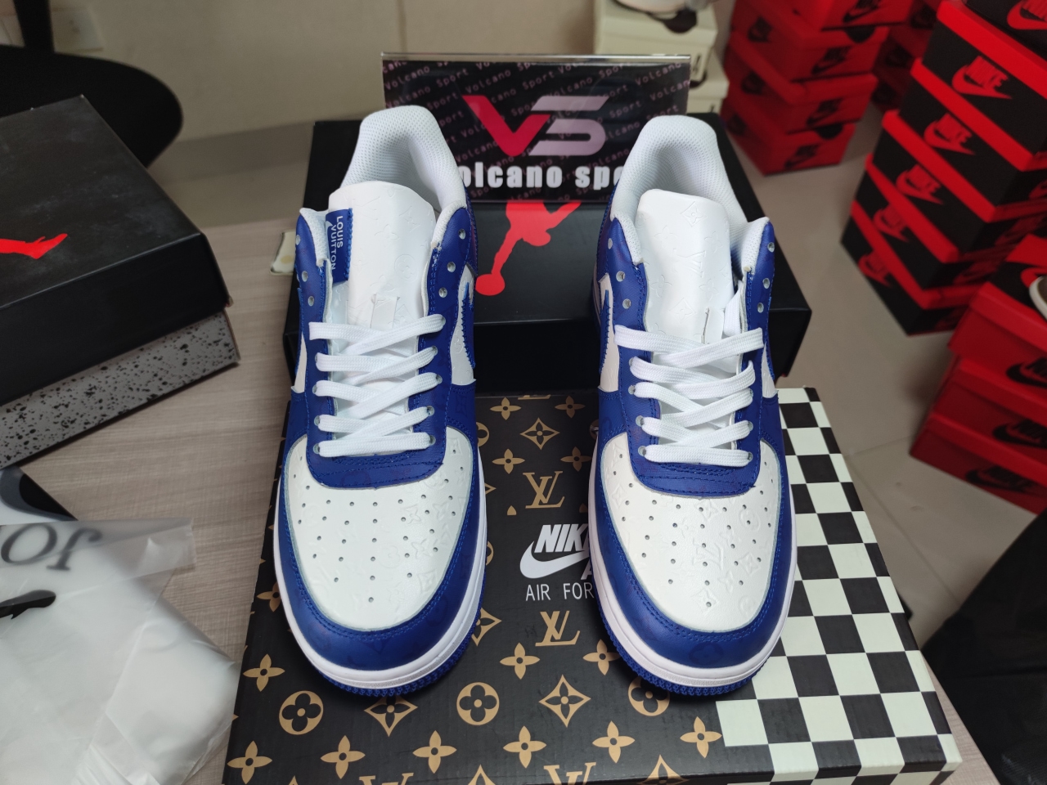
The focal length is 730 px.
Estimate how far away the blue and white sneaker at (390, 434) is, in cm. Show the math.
Edge pixels: (379, 110), (379, 693)
Real size parallel to the image plane ≈ 29.7 cm
Apparent size = 693 - 110 = 583 px
Distance = focal length · real size / apparent size = 730 · 29.7 / 583 = 37.2 cm
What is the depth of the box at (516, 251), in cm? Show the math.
Edge pixels: (285, 320), (809, 307)
Real size parallel to the image plane ≈ 43.3 cm
Apparent size = √((809 - 285)² + (320 - 307)²) = 524 px
Distance = focal length · real size / apparent size = 730 · 43.3 / 524 = 60.3 cm
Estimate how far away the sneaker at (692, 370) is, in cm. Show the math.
Edge pixels: (688, 115), (688, 693)
Real size parallel to the image plane ≈ 30.2 cm
Apparent size = 693 - 115 = 578 px
Distance = focal length · real size / apparent size = 730 · 30.2 / 578 = 38.1 cm
